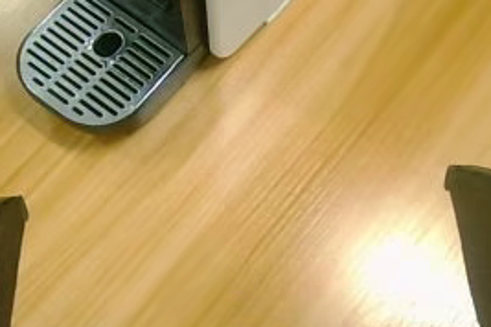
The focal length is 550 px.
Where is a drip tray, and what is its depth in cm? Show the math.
Pixel: (96, 65)
Edges: (35, 29), (161, 102)
Apparent size = √((161 − 35)² + (102 − 29)²) = 146 px
Actual size ≈ 8.7 cm
Depth = focal length × actual size ÷ apparent size = 550 × 8.7 ÷ 146 = 32.8 cm
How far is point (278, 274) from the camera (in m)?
0.312
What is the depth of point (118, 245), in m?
0.316
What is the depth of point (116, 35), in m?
0.326
